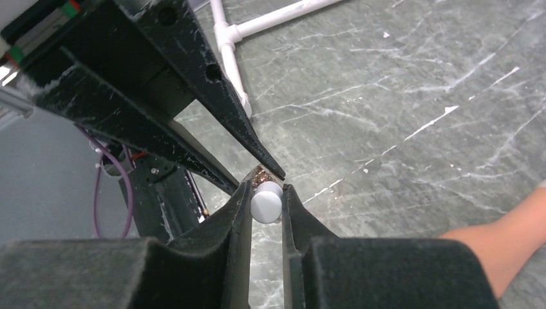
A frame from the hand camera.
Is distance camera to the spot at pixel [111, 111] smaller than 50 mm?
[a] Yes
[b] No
[b] No
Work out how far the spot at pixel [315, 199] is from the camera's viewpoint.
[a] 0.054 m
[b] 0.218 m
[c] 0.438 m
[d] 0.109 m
[c] 0.438 m
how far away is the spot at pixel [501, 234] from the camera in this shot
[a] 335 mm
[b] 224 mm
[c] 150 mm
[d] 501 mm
[a] 335 mm
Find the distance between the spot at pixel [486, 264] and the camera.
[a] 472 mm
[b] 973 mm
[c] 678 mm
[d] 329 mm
[d] 329 mm
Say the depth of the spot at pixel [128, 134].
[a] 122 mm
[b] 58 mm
[a] 122 mm
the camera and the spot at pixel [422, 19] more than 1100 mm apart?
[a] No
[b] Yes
[a] No
